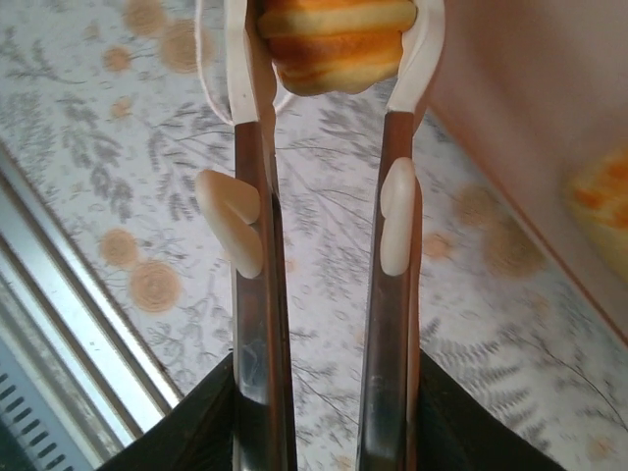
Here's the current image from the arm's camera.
I want to know how far point 250,189 is from the camera. Answer in cm. Say it as you would aloud. nine centimetres
Length of the straight line joining the croissant @ 337,54 and point 548,126, in cm? Say it as you would aloud. twenty-one centimetres
Is the croissant @ 337,54 or is point 113,56 the farther one from the camera? point 113,56
Compute the depth of point 397,203 in camera coordinates. Answer in cm. Say it as you would aloud. eight centimetres
